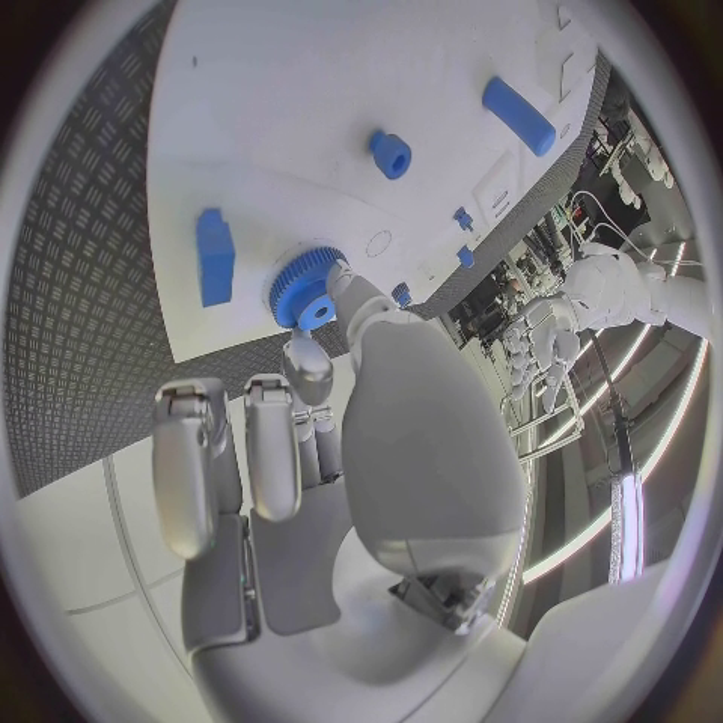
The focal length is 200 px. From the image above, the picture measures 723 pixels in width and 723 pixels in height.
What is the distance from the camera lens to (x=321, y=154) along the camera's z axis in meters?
0.070

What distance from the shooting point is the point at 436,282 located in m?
0.326

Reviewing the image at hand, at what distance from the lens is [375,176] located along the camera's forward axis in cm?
9.6

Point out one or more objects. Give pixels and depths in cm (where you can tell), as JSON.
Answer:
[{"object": "blue block", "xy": [216, 255], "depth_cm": 5.6}, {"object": "toothed gear", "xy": [306, 285], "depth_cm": 11.9}, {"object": "board", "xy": [271, 122]}]

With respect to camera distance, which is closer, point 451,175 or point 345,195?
point 345,195

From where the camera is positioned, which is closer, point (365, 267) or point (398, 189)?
point (398, 189)

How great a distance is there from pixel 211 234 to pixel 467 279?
54.5cm

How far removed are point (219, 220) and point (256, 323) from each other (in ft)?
0.277

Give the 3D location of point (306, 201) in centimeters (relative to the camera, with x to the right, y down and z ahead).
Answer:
(-2.4, -6.4, 8.7)

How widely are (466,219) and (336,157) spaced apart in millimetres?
159

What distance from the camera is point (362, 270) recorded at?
17.2 centimetres

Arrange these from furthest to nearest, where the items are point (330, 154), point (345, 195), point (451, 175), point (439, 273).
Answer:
point (439, 273), point (451, 175), point (345, 195), point (330, 154)

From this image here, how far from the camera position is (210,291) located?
0.066 metres

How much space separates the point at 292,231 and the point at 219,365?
4.67 inches

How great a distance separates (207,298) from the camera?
67 millimetres

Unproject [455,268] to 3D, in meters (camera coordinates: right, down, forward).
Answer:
(0.186, -0.137, 0.330)

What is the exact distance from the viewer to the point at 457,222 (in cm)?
19.0

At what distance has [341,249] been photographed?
0.439 feet
